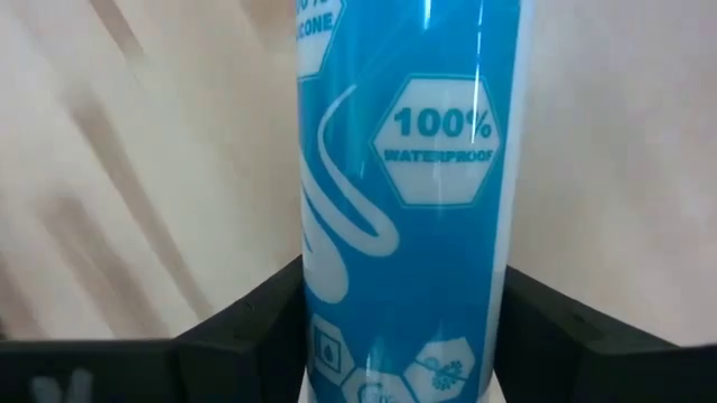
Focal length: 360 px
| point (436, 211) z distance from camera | 0.065 m |
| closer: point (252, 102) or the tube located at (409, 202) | The tube located at (409, 202) |
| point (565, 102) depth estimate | 0.114 m |
